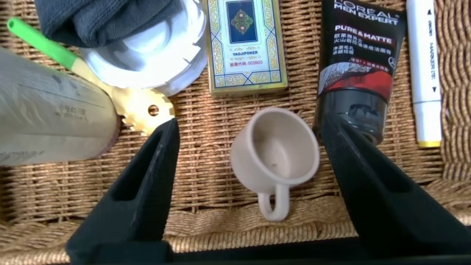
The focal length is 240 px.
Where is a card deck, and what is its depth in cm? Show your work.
Position in the image: (244, 44)
Opposite edges: (206, 49), (282, 42)
Span in the image = √((282 − 206)² + (49 − 42)²) = 76 px
Actual span ≈ 6.1 cm
Distance from the camera = focal length × actual span / span in the image = 240 × 6.1 / 76 = 19.3 cm
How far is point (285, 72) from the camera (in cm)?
18.8
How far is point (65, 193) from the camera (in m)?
0.206
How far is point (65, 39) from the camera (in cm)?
15.9
